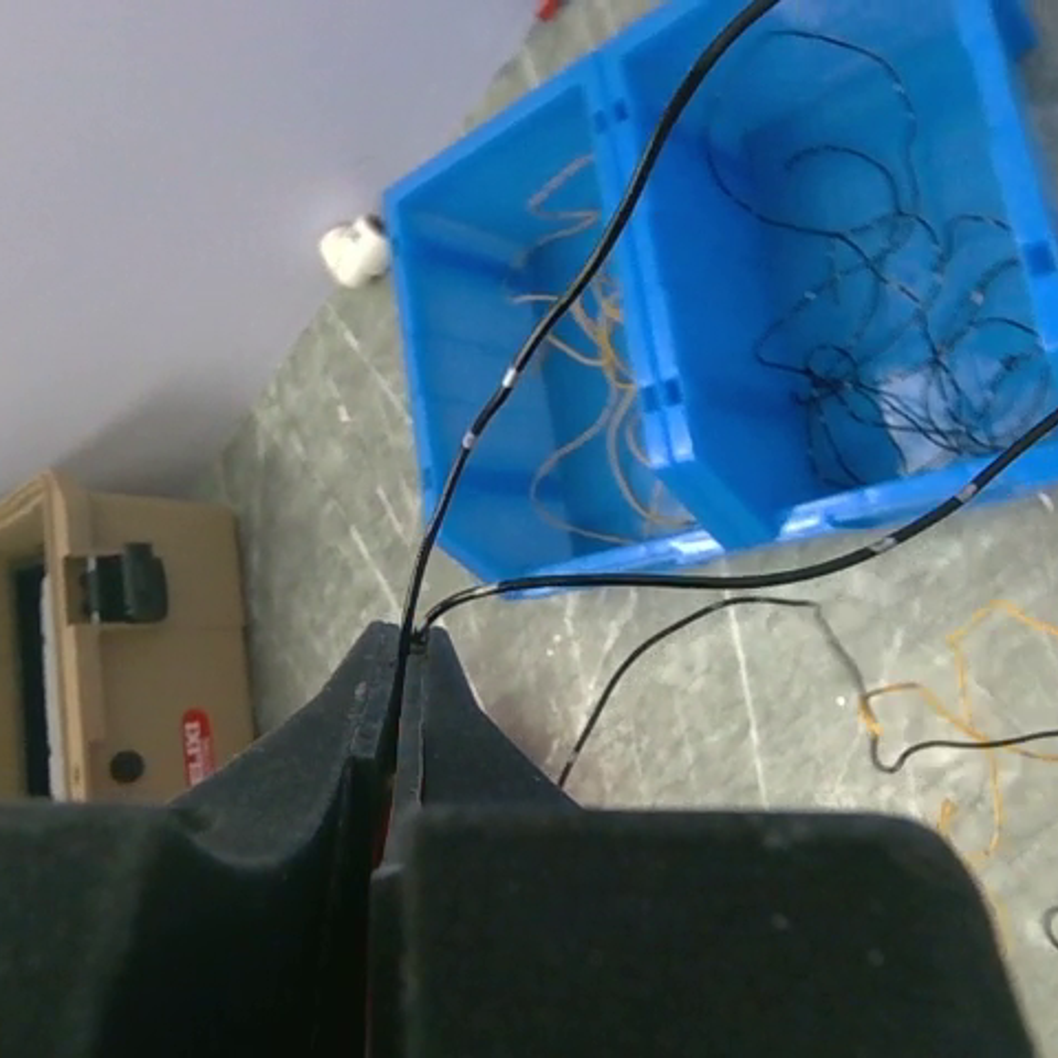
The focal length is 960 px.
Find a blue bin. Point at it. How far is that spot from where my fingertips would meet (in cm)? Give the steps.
Where the fingertips would meet: at (405, 645), depth ≈ 14.9 cm
Blue bin: at (869, 320), depth ≈ 45.7 cm
Ahead = object depth - fingertip depth = 45.7 - 14.9 = 30.8 cm
Right of the fingertips ≈ 21.1 cm
Down from the fingertips ≈ -11.7 cm
Distance = √(ahead² + right² + down²) = √(30.8² + 21.1² + (-11.7)²) = 39.1 cm
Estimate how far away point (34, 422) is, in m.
0.77
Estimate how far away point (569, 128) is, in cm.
48.6
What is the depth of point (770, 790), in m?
0.49
